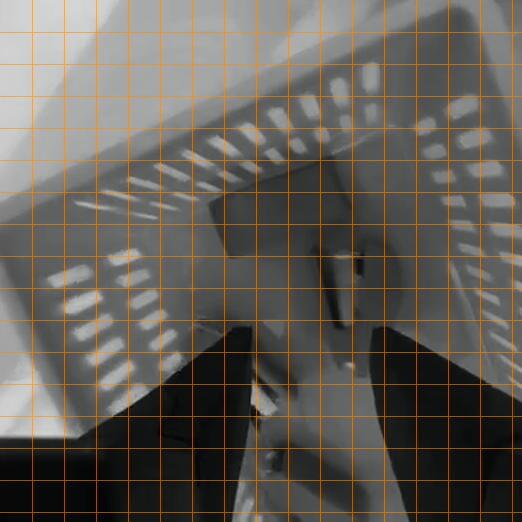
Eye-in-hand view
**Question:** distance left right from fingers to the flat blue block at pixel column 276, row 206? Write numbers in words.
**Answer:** eight millimetres to the left

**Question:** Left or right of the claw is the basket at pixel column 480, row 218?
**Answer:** right

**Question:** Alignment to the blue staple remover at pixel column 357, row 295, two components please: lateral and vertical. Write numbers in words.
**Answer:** fifteen millimetres to the right, then two millimetres up

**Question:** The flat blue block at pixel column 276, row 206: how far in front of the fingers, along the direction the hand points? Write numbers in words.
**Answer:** twenty-six millimetres

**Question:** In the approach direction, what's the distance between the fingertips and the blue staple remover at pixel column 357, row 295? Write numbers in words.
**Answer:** twenty-six millimetres

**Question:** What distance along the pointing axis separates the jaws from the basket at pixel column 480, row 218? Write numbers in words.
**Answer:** thirteen millimetres

